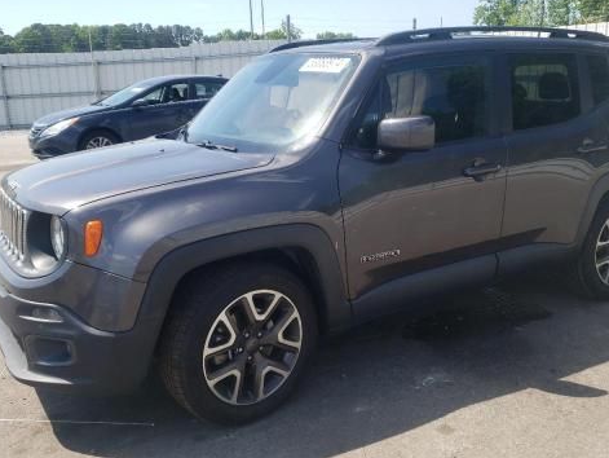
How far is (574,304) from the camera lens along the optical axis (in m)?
4.60

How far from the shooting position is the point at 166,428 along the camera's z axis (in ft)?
10.3

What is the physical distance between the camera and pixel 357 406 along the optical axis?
3.27m

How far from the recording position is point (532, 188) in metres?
3.95

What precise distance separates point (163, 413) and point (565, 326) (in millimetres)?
2688

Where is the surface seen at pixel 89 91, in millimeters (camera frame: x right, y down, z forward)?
(-7683, -4933, 22649)

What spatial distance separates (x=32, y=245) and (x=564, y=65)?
3507 mm

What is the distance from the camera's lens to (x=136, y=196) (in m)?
2.84

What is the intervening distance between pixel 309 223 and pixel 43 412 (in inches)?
68.7

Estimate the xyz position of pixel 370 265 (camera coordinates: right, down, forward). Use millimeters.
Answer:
(356, 199, 3369)

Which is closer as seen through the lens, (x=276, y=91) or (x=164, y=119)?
(x=276, y=91)

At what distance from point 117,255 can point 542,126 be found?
282 cm

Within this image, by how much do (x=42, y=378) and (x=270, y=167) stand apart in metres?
1.43

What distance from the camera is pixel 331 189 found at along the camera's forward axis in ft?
10.5

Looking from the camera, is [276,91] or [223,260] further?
[276,91]

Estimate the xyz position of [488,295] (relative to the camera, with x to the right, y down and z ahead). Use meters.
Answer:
(1.42, 0.52, 4.81)

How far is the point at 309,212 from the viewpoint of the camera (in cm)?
311

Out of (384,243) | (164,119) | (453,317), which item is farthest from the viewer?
(164,119)

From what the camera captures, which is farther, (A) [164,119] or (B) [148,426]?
(A) [164,119]

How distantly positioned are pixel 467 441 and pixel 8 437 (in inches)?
88.1

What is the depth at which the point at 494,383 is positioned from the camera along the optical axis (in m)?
3.46

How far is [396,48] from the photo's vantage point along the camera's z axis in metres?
3.56

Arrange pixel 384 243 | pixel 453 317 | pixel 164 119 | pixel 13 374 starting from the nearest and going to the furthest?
pixel 13 374, pixel 384 243, pixel 453 317, pixel 164 119
